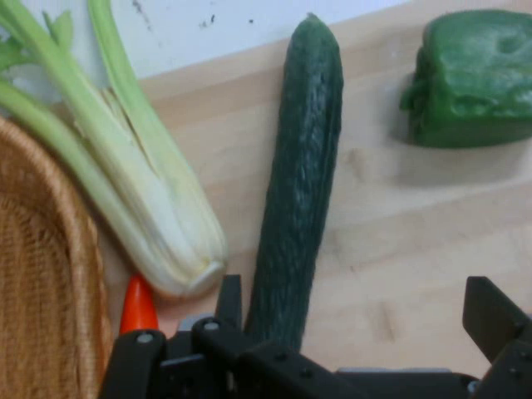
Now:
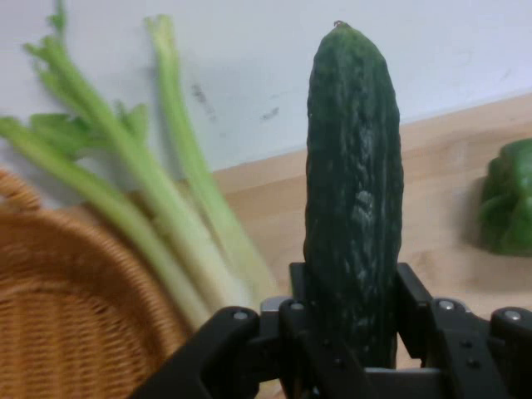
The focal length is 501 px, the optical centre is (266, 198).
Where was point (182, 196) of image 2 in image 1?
[105, 101]
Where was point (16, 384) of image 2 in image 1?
out of view
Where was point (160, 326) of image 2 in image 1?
[61, 210]
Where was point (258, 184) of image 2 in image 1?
[188, 91]
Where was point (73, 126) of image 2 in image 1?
[7, 46]
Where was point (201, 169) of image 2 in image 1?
[127, 74]
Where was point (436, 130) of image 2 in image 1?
[370, 27]
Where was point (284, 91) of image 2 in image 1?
out of view
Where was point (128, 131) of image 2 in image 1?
[52, 39]
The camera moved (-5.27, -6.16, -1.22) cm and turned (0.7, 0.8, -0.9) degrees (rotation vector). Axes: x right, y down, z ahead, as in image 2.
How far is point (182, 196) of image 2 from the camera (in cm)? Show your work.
Match in image 1: (105, 101)
Lens distortion: small
Corrected for the turn = (105, 101) rotated by (-0.7, -0.8, 0.9) degrees = (99, 104)
Parallax in y = 104 - 196 = -92 px
Pixels from centre = 104 - 198 = -94 px
Depth = (focal length * move down - pixels from centre * move ahead) / parallax = (501 * (-6.16) - (-94) * (-1.22)) / (-92) = (-3086.16 - 114.68) / (-92) = -3200.84 / (-92) = 34.8 cm
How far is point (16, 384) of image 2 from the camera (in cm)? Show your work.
Match in image 1: out of view, so can't triangulate
Depth: about 34.8 cm
